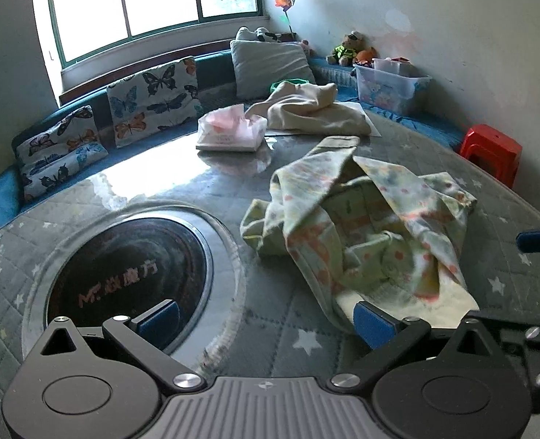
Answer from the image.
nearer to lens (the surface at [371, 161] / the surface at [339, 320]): surface at [339, 320]
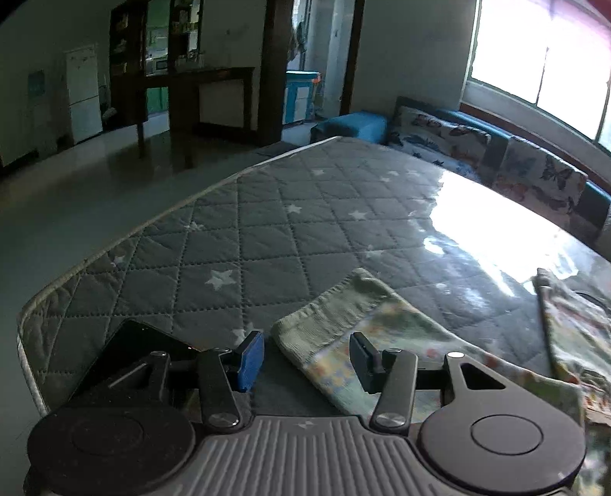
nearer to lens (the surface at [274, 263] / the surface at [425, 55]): surface at [274, 263]
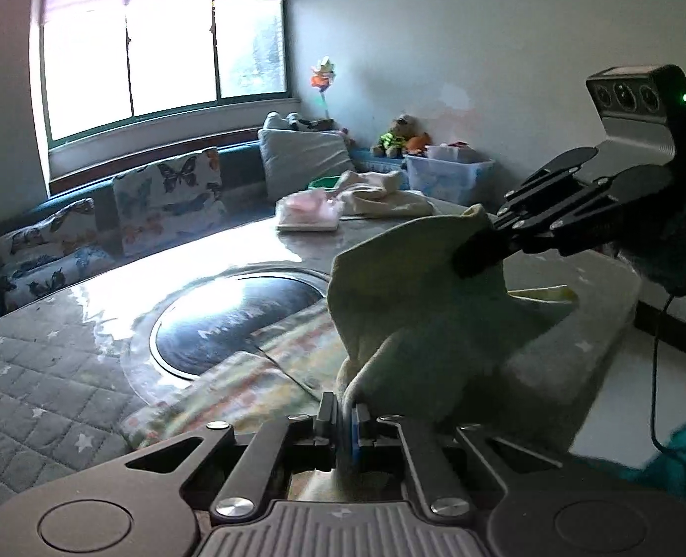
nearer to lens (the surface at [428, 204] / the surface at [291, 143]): surface at [428, 204]
